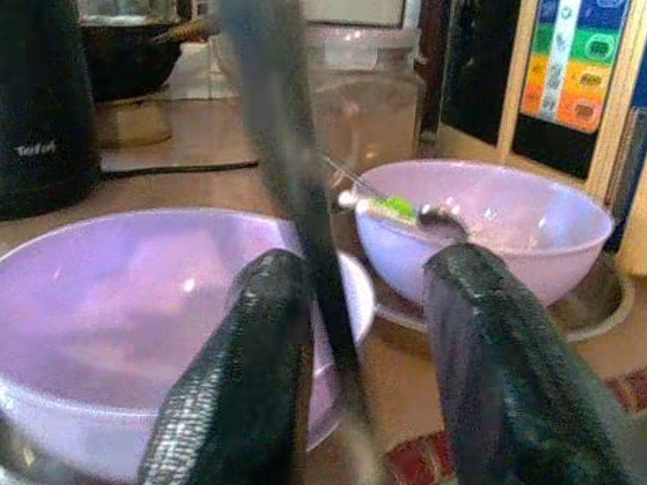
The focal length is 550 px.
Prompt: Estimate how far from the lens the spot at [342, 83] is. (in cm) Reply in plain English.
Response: Looks like 38.6 cm.

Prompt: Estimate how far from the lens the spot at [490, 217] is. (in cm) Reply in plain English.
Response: Looks like 34.2 cm.

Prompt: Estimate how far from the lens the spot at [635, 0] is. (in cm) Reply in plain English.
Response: Looks like 29.0 cm.

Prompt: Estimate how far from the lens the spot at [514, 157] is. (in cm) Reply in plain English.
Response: Looks like 38.6 cm.

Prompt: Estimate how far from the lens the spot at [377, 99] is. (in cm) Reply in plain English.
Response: Looks like 39.9 cm.

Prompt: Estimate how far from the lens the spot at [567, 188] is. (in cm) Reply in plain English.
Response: Looks like 32.6 cm.

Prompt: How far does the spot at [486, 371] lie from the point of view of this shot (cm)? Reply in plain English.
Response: It's about 6.9 cm away.

